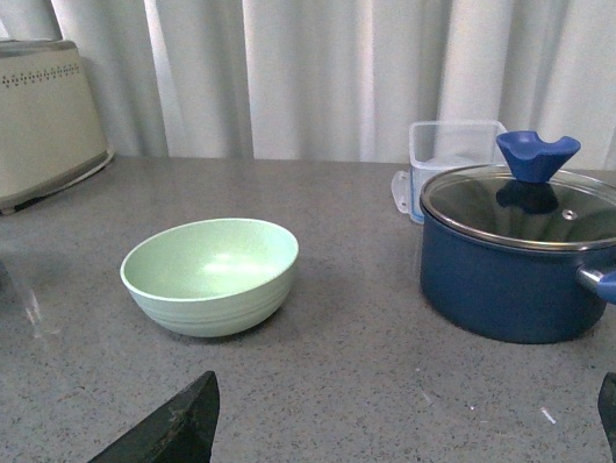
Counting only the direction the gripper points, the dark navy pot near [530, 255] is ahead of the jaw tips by 20.5 centimeters.
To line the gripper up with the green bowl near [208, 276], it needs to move 14.8 centimeters left.
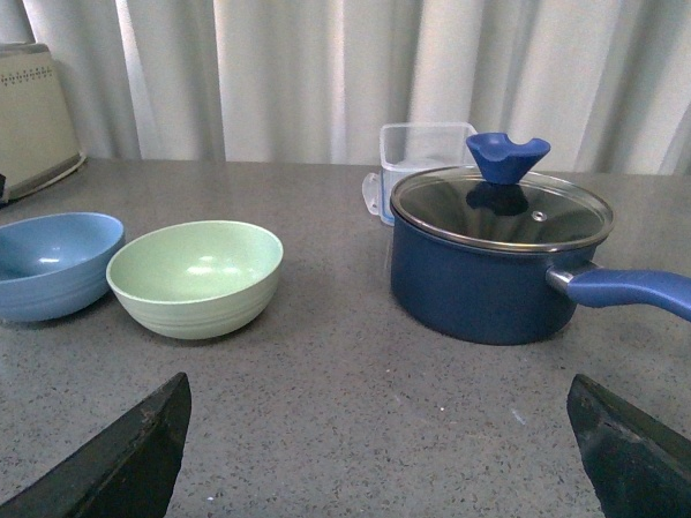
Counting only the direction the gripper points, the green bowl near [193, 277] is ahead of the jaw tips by 29.2 centimeters.
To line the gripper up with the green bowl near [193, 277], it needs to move 13.7 centimeters left.
